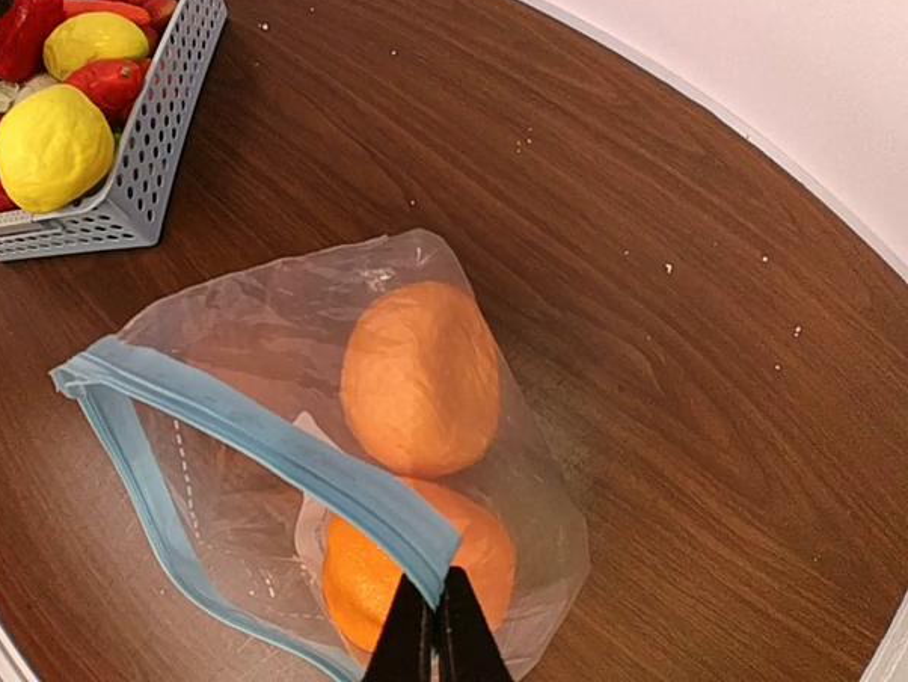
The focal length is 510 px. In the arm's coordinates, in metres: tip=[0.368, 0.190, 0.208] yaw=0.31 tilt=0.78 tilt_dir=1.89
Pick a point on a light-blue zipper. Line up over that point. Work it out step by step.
Light-blue zipper: pixel (370, 504)
Going straight down, the gripper lands at: (444, 534)
Gap right in the image ~ -0.012 m
Gap up in the image ~ 0.018 m
Image right, in the arm's axes = (cos(yaw), sin(yaw)) = (cos(0.31), sin(0.31)) = (0.952, 0.305)
Image up, in the arm's axes = (-sin(yaw), cos(yaw)) = (-0.305, 0.952)
Move = gap right * image right + gap up * image up = -0.012 * (0.952, 0.305) + 0.018 * (-0.305, 0.952) = (-0.017, 0.013) m
Target = tip + move = (0.368, 0.190) + (-0.017, 0.013) = (0.351, 0.203) m
Length of the move = sqrt((-0.017)**2 + 0.013**2) = 0.021 m
Lined up before the move (within 0.02 m)? 0.021 >= 0.02, so no
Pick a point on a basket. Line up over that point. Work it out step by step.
Basket: pixel (121, 218)
Going straight down, the gripper lands at: (444, 534)
Gap right in the image ~ -0.209 m
Gap up in the image ~ 0.186 m
Image right, in the arm's axes = (cos(yaw), sin(yaw)) = (cos(0.31), sin(0.31)) = (0.952, 0.305)
Image up, in the arm's axes = (-sin(yaw), cos(yaw)) = (-0.305, 0.952)
Move = gap right * image right + gap up * image up = -0.209 * (0.952, 0.305) + 0.186 * (-0.305, 0.952) = (-0.256, 0.113) m
Target = tip + move = (0.368, 0.190) + (-0.256, 0.113) = (0.112, 0.303) m
Length of the move = sqrt((-0.256)**2 + 0.113**2) = 0.280 m
Lined up before the move (within 0.02 m)? 0.280 >= 0.02, so no
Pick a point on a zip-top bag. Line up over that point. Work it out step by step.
Zip-top bag: pixel (269, 451)
Going straight down, the gripper lands at: (444, 534)
Gap right in the image ~ -0.030 m
Gap up in the image ~ 0.027 m
Image right, in the arm's axes = (cos(yaw), sin(yaw)) = (cos(0.31), sin(0.31)) = (0.952, 0.305)
Image up, in the arm's axes = (-sin(yaw), cos(yaw)) = (-0.305, 0.952)
Move = gap right * image right + gap up * image up = -0.030 * (0.952, 0.305) + 0.027 * (-0.305, 0.952) = (-0.037, 0.017) m
Target = tip + move = (0.368, 0.190) + (-0.037, 0.017) = (0.331, 0.207) m
Length of the move = sqrt((-0.037)**2 + 0.017**2) = 0.041 m
Lined up before the move (within 0.02 m)? 0.041 >= 0.02, so no
